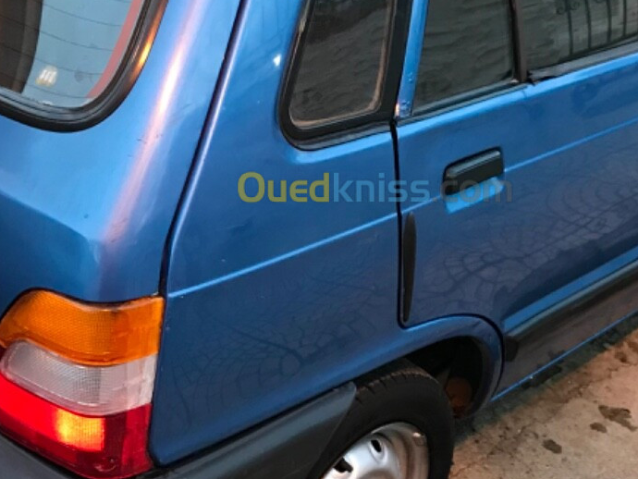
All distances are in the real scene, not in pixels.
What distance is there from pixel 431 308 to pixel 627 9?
34.8 inches

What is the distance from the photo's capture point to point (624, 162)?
273cm

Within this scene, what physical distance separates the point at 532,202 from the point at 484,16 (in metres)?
0.43

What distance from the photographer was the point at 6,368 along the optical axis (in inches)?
75.7

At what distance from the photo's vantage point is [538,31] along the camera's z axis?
2433 mm

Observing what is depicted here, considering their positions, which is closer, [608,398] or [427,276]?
[427,276]

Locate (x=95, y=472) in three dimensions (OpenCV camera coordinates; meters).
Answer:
(-0.35, 0.37, 1.90)

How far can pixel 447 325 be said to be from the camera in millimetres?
2430

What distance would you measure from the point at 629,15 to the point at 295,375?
1217 mm

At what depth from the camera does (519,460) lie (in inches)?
128

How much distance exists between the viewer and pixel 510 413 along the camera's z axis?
3.42 metres

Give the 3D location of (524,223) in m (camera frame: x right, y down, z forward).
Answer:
(0.44, -0.03, 2.51)

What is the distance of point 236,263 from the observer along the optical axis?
1896 mm

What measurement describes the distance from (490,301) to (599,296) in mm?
514

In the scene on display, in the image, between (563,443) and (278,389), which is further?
(563,443)

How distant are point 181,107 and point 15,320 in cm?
43

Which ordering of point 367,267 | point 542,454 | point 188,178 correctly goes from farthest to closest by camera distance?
point 542,454 > point 367,267 > point 188,178

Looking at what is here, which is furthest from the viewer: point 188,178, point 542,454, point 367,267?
point 542,454

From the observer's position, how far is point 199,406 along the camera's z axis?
1.94 metres

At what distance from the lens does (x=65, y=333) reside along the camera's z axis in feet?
5.97

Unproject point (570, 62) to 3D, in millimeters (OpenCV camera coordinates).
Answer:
(546, -384, 2513)

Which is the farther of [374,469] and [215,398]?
[374,469]

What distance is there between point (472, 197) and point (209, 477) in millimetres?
758
